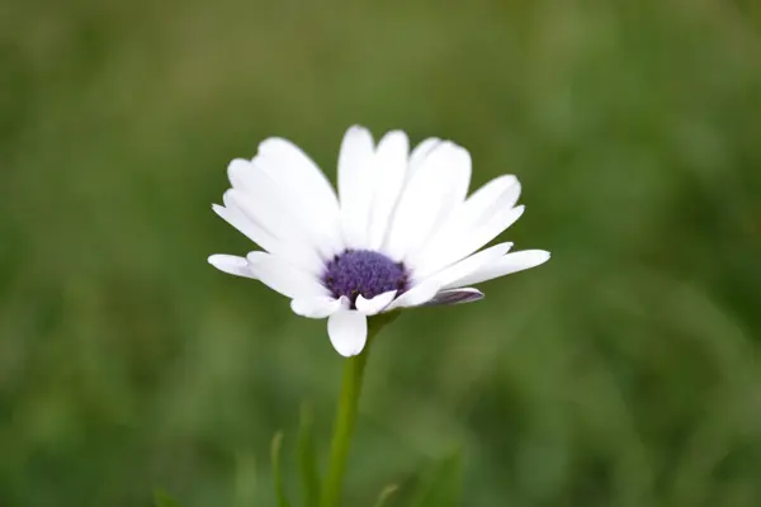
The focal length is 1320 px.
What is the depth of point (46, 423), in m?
0.298
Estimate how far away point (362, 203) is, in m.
0.226
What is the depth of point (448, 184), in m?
0.219
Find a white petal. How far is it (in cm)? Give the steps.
Location: (355, 185)
Edges: (354, 247), (357, 127)
Size in pixels = sqrt((357 - 354)^2 + (247 - 127)^2) = 120 px
True size: about 2.1 cm
Depth = focal length * true size / size in pixels = 1320 * 2.1 / 120 = 23.1 cm
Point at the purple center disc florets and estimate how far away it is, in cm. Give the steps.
Location: (364, 274)
Edges: (322, 275), (407, 275)
Size in pixels = 407 - 322 = 85 px
True size: about 1.3 cm
Depth = focal length * true size / size in pixels = 1320 * 1.3 / 85 = 20.2 cm
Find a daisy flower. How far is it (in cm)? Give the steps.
Location: (369, 228)
Edges: (214, 211), (547, 254)
Size in pixels = sqrt((547 - 214)^2 + (254 - 211)^2) = 336 px
True size: about 5.4 cm
Depth = focal length * true size / size in pixels = 1320 * 5.4 / 336 = 21.2 cm
